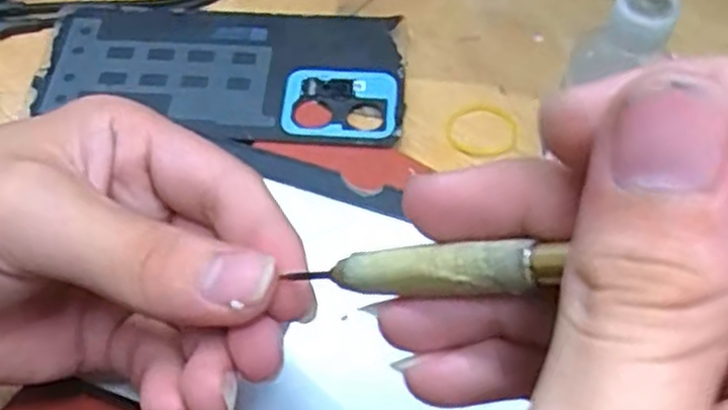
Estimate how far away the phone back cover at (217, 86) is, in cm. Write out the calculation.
Edge pixels: (35, 79), (404, 91)
Actual span ≈ 16.0 cm
Span in pixels = sqrt((404 - 35)^2 + (91 - 79)^2) = 369 px
Focal length ≈ 770 px
Distance = focal length * actual span / span in pixels = 770 * 16.0 / 369 = 33.4 cm
